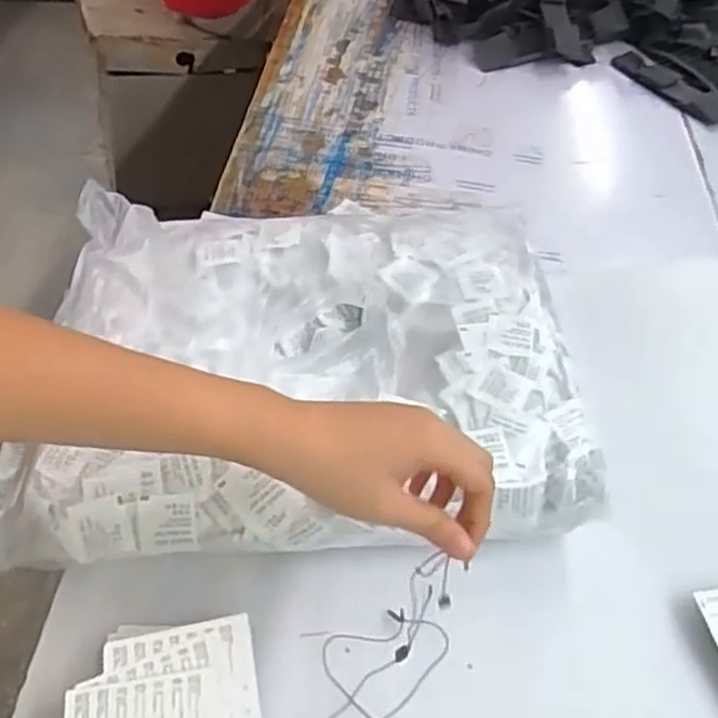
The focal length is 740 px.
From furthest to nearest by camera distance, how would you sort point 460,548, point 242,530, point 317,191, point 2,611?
point 2,611, point 317,191, point 242,530, point 460,548

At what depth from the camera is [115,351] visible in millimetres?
380

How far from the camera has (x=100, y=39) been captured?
5.124 ft

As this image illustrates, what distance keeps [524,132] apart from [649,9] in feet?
1.179

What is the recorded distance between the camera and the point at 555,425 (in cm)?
56.7

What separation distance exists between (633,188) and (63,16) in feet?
7.537

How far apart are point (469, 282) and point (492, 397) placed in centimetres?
12.8

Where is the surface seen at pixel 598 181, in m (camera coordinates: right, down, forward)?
(0.308, -0.229, 0.930)

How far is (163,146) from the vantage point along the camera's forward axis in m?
2.187

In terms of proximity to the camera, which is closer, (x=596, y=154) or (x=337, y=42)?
(x=596, y=154)

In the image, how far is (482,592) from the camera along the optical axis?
1.870 feet

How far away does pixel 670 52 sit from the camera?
3.630 feet

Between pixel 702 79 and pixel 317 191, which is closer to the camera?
pixel 317 191

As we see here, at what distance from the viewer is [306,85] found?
39.60 inches

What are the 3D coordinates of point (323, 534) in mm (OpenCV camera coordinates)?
(-25, 124, 544)

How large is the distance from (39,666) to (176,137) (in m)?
1.894

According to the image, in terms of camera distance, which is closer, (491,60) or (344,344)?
(344,344)

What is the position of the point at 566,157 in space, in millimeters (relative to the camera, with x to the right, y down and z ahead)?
(271, -265, 944)

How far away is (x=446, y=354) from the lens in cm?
61.2

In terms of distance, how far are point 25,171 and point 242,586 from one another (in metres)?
2.035

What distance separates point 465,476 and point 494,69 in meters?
0.868

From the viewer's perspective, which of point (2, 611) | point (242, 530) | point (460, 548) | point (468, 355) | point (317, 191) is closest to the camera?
point (460, 548)

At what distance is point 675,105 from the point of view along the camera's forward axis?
104.2 centimetres
